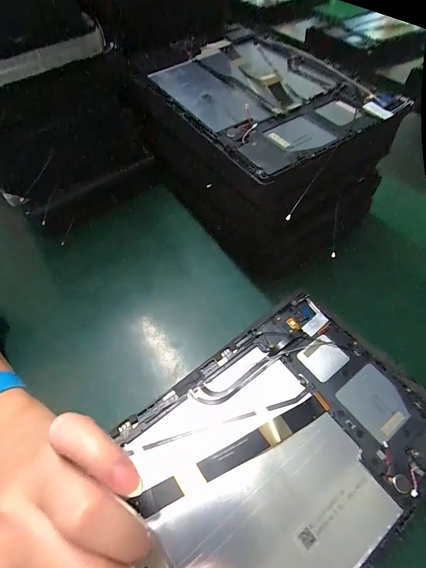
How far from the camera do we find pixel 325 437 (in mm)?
203

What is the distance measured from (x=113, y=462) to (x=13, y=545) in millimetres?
48

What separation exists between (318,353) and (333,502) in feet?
0.311

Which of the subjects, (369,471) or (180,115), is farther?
(180,115)

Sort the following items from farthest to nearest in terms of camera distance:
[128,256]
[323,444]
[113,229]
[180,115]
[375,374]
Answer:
[128,256]
[113,229]
[180,115]
[375,374]
[323,444]

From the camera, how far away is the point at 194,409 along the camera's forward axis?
0.215m

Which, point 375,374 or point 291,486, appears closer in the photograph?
point 291,486

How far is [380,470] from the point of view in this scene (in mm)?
192

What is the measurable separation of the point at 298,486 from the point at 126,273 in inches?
35.43

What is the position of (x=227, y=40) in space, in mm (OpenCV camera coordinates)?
(16, -274, 344)

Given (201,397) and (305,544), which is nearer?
(305,544)

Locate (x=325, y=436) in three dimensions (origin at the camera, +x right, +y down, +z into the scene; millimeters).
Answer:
(75, 102, 203)

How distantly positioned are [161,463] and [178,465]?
1.1 centimetres

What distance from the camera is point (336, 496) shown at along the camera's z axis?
185 mm

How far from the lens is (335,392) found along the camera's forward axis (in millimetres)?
220

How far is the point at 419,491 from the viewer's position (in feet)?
0.602

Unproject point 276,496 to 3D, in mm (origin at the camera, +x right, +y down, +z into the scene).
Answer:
(39, 130, 186)

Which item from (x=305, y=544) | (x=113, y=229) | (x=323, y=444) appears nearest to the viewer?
(x=305, y=544)

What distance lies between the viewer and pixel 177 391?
0.224m

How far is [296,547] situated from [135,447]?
0.364 ft

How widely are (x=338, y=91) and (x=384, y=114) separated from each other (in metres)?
0.048

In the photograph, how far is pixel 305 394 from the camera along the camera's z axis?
219 mm

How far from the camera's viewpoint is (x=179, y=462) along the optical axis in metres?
0.198
